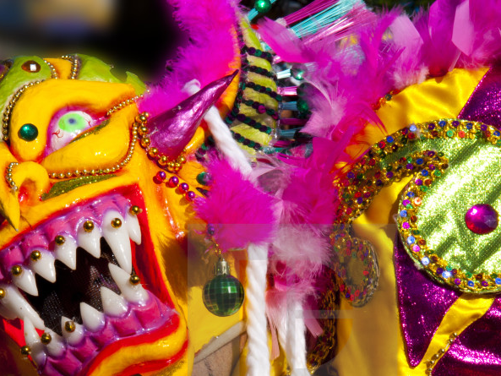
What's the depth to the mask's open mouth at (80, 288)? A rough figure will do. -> 1086 mm.
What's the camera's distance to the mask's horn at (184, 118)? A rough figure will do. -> 1122 mm.
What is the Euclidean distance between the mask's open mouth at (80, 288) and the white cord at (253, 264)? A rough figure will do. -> 150 mm.
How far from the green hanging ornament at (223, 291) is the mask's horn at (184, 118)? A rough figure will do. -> 157 mm.
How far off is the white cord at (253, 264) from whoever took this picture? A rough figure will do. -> 1137 mm.
